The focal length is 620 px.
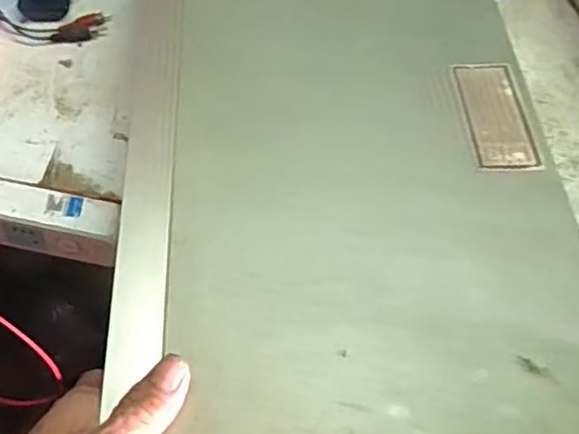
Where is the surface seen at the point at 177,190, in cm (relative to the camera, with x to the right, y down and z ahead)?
(-7.0, -1.7, 37.8)

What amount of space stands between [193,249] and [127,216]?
45 millimetres

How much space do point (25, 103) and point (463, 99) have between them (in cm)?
32.3

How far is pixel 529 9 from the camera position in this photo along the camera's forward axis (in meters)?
0.58

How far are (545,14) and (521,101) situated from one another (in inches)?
7.66

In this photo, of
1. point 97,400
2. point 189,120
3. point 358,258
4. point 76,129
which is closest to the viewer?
point 97,400

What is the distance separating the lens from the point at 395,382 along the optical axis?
33.2 centimetres

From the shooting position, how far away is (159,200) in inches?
14.64

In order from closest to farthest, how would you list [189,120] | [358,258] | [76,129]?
[358,258]
[189,120]
[76,129]

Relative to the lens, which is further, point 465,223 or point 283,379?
point 465,223

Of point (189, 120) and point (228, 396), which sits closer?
point (228, 396)

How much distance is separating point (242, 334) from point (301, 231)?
7.2 cm

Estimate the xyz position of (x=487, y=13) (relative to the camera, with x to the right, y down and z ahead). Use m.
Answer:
(0.143, -0.151, 0.471)

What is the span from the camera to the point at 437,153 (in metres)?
0.40

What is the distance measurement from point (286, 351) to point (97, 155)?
0.21 meters

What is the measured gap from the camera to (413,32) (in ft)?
1.50

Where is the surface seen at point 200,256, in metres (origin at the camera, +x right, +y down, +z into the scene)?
(-0.053, 0.023, 0.359)

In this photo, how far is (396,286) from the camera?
35.8cm

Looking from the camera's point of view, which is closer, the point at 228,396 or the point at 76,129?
the point at 228,396

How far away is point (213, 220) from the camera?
0.37 metres

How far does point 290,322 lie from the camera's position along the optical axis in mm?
344

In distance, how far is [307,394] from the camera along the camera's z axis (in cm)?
32.7

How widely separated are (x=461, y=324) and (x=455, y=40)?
0.21 meters
